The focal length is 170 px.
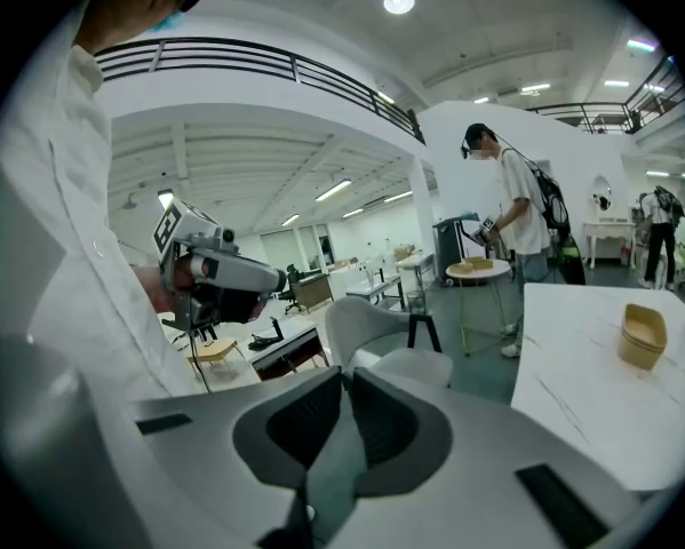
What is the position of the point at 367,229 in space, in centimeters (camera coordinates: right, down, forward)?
(85.4, -155.5, 579.1)

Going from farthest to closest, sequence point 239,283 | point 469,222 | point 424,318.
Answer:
1. point 469,222
2. point 424,318
3. point 239,283

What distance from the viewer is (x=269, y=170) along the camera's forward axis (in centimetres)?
260.9

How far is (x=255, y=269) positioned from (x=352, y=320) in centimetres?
74.9

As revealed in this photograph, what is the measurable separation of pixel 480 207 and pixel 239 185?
452.4cm

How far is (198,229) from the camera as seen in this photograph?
0.18m

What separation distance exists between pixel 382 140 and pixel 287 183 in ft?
6.67

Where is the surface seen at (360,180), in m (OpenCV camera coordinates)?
(0.460, -2.482, 4.225)

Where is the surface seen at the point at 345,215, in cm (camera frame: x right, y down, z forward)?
(10.5, -196.0, 559.5)

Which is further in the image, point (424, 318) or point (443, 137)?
point (443, 137)

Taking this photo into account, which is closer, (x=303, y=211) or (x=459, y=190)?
(x=459, y=190)

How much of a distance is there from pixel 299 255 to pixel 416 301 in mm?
4783

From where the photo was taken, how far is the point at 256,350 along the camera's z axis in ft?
3.77

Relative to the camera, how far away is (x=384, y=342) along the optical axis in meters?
1.64

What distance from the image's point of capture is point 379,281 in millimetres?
2088

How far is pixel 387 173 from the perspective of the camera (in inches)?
144.78

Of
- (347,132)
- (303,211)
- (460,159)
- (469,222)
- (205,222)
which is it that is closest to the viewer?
(205,222)

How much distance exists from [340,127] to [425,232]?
2.23m

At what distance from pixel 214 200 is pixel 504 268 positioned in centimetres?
427.9

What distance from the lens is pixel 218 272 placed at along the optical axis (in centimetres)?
15.6

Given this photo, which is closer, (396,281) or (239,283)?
(239,283)

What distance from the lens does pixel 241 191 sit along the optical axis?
2.94 metres

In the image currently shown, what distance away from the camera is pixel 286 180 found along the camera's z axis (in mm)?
3165
